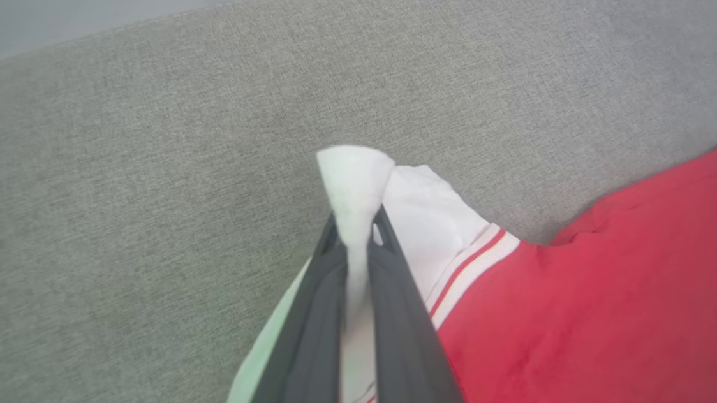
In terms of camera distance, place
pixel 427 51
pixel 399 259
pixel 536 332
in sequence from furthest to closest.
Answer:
1. pixel 427 51
2. pixel 536 332
3. pixel 399 259

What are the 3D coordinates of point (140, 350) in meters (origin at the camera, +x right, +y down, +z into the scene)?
(-0.099, 0.068, 0.147)

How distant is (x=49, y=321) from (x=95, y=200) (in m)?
0.06

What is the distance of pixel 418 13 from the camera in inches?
8.13

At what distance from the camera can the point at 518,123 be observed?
198 millimetres

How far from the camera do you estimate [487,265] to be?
0.17 m

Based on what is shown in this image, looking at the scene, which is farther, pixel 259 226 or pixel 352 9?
pixel 352 9

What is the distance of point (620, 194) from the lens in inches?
7.93

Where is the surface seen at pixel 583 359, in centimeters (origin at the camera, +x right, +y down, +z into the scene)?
(13.3, 9.4, 17.9)

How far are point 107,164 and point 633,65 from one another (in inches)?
14.50

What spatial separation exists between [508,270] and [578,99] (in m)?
0.14

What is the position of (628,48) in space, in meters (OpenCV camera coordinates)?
(0.223, -0.126, 0.233)

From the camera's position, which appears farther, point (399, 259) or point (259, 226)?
point (259, 226)

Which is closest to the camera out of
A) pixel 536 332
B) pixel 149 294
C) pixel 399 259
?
pixel 399 259

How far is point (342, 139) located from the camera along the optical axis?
0.18 metres

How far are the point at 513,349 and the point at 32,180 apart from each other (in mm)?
260

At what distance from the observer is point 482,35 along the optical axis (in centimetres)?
21.0

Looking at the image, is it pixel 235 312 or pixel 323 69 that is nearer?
pixel 235 312

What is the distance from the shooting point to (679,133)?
0.23 metres

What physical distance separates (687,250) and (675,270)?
0.067 ft

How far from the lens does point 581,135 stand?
0.21 meters

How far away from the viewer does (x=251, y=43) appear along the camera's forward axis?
0.603 feet

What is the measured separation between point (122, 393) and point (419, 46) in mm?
244
